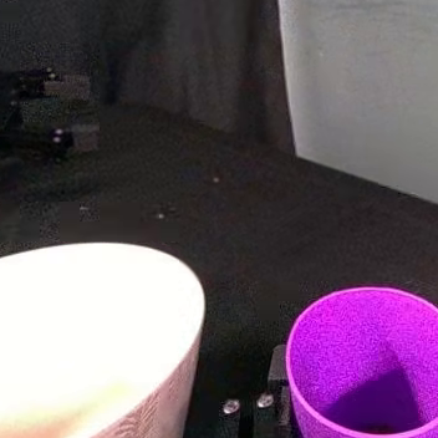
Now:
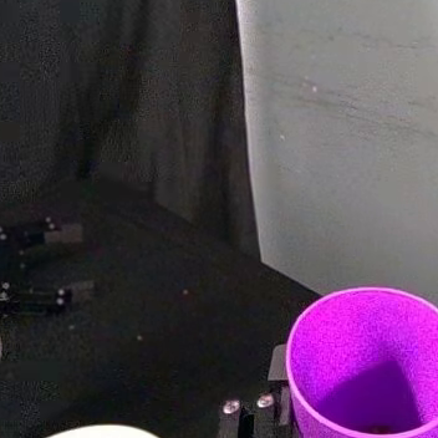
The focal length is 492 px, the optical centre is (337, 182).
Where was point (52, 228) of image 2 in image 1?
[53, 77]
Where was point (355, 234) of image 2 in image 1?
[406, 154]
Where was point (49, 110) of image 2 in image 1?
[70, 22]
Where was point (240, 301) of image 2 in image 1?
[278, 187]
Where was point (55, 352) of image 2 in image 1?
[64, 231]
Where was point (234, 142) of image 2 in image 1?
[269, 59]
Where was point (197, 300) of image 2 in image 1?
[227, 186]
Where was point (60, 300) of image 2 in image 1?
[57, 138]
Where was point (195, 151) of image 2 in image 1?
[229, 74]
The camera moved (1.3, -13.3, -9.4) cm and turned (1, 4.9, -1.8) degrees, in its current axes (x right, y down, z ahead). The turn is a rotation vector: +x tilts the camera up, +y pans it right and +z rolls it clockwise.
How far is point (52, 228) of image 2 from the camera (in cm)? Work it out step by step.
In image 1: (53, 77)
Lens distortion: small
With the camera's turn undone = (53, 77) rotated by (-1, -4.9, 1.8) degrees = (-1, 70)
Parallax in y = 70 - 228 = -158 px
Pixels from centre = 70 - 182 = -112 px
Depth = (focal length * move down - pixels from centre * move ahead) / parallax = (492 * (-13.3) - (-112) * (-9.4)) / (-158) = (-6543.6 - 1052.8) / (-158) = -7596.4 / (-158) = 48.1 cm
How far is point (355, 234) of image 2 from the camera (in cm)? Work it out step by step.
In image 1: (406, 154)
Lens distortion: small
With the camera's turn undone = (406, 154) rotated by (-1, -4.9, 1.8) degrees = (364, 164)
Parallax in y = 164 - 234 = -70 px
Pixels from centre = 164 - 182 = -18 px
Depth = (focal length * move down - pixels from centre * move ahead) / parallax = (492 * (-13.3) - (-18) * (-9.4)) / (-70) = (-6543.6 - 169.2) / (-70) = -6712.8 / (-70) = 95.9 cm
